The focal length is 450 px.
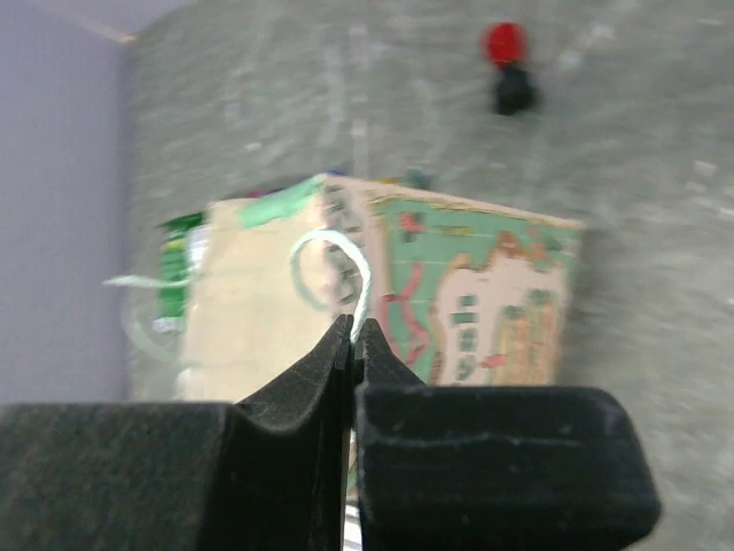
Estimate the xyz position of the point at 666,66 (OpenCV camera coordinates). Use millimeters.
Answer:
(238, -169, 365)

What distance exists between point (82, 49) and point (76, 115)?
11.8 centimetres

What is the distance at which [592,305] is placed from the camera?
389 mm

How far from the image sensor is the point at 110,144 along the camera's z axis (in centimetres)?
80.5

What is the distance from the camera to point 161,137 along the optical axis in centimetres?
74.9

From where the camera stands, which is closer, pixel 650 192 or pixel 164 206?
pixel 650 192

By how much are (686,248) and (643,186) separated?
60 millimetres

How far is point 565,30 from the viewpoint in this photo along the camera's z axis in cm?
40.8

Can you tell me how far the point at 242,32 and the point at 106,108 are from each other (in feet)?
1.102

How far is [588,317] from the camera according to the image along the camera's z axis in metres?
0.390

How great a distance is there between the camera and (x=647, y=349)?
36.6cm

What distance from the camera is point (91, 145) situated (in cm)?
77.8

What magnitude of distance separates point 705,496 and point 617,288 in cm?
16.9

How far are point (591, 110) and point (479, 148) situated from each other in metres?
0.104

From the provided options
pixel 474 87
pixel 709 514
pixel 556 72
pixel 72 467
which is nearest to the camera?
pixel 72 467

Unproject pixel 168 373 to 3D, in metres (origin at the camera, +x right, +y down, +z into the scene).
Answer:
(-0.334, 0.163, 0.720)

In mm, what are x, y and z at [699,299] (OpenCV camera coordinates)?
(253, 21, 348)

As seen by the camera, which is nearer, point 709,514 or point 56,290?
point 709,514

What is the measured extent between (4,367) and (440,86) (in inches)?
29.02

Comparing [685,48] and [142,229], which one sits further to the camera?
[142,229]

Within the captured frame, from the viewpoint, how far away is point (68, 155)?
748 mm

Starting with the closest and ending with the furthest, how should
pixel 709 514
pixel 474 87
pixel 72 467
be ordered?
pixel 72 467, pixel 709 514, pixel 474 87

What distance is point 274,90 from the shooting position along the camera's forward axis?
606 millimetres
